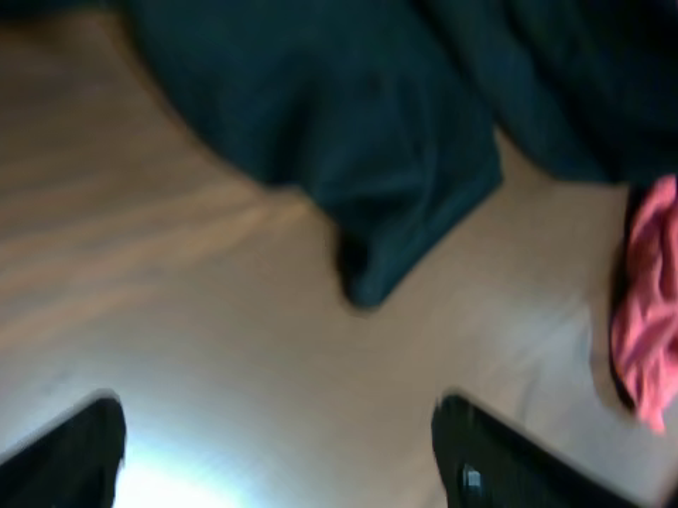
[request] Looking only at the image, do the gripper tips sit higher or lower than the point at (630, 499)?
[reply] higher
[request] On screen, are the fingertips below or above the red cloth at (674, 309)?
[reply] below
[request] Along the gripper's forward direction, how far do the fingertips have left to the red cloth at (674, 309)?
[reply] 228 millimeters
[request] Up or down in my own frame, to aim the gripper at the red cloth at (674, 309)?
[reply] down
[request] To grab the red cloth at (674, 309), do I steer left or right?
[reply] right
